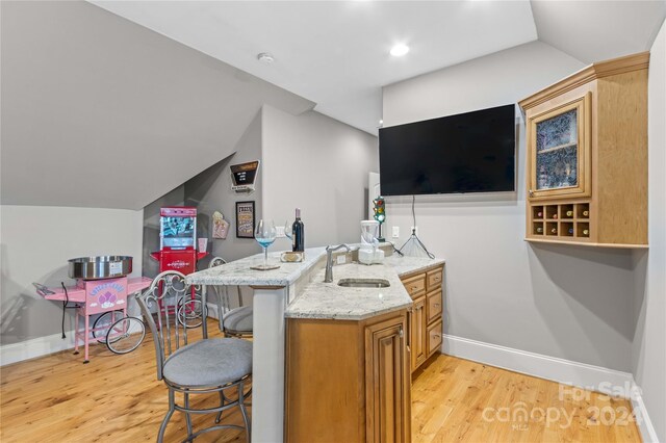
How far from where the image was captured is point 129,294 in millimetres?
3316

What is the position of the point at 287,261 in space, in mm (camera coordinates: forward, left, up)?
(1937, 281, -249)

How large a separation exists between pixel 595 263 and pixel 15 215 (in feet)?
16.5

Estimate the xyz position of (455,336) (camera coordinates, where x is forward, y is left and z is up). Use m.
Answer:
(2.98, -1.17, -1.10)

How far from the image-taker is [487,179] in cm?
276

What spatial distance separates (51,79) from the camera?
2.28 meters

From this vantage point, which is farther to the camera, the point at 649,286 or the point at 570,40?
the point at 570,40

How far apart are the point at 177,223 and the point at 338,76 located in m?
2.64

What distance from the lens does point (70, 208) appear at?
129 inches

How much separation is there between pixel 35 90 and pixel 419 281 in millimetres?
3261

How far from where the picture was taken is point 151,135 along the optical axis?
314 cm

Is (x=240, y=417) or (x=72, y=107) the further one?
(x=72, y=107)

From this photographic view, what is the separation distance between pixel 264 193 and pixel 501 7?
271 cm

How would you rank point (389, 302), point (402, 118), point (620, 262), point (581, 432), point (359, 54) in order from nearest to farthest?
point (389, 302), point (581, 432), point (620, 262), point (359, 54), point (402, 118)

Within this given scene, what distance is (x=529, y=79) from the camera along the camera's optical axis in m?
2.65

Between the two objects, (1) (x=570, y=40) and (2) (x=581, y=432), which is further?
(1) (x=570, y=40)

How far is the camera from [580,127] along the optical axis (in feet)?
6.84

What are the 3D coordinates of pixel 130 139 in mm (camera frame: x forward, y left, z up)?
(3035, 1972, 796)

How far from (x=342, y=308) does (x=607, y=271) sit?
215 cm

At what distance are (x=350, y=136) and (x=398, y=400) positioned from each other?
4128 mm

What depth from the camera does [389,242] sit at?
3.32 m

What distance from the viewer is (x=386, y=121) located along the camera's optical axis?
11.3 ft

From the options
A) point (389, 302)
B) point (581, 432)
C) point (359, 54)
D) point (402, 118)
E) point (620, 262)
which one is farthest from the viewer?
point (402, 118)
